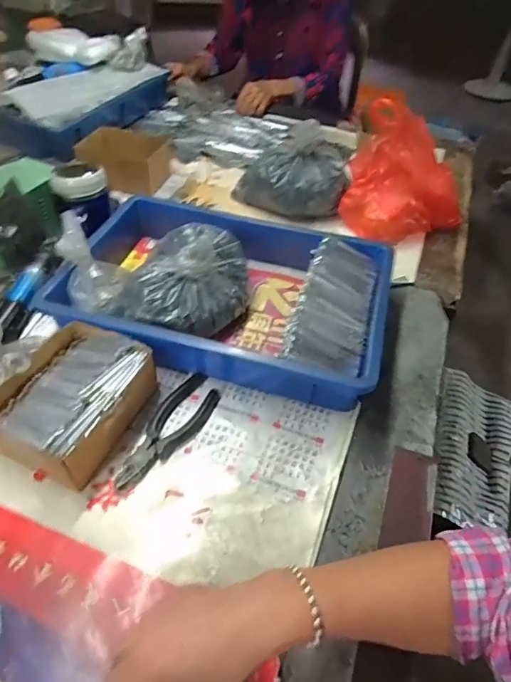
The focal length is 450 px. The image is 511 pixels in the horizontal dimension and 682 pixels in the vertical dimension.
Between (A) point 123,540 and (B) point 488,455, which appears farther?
(B) point 488,455

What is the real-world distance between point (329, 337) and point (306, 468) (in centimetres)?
15.7

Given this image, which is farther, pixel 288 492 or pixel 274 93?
pixel 274 93

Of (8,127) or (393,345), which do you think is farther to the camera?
(8,127)

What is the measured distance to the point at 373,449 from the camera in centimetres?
53.0

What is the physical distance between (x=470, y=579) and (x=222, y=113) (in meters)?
1.079

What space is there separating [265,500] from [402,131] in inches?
25.52

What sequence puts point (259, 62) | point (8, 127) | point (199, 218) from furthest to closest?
point (259, 62)
point (8, 127)
point (199, 218)

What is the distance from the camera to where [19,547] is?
0.444 m

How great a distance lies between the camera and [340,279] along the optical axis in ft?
2.090

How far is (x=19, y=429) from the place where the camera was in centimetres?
46.1

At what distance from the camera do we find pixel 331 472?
0.503 metres

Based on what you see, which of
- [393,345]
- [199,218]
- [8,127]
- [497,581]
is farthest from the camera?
[8,127]

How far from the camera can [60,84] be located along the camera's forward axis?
908mm

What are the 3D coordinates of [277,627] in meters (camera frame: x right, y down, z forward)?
(0.016, 0.199, 0.316)

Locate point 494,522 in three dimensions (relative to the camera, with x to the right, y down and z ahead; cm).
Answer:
(54.4, 41.4, 103.5)

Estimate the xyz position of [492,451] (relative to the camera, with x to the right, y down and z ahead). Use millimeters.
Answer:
(606, 283, 1164)

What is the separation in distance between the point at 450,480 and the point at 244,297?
732 millimetres

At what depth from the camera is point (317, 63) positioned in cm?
116.6

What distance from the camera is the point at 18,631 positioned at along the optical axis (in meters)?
0.397

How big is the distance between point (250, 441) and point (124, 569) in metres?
0.185

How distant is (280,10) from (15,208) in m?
0.916

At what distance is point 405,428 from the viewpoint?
0.553 m
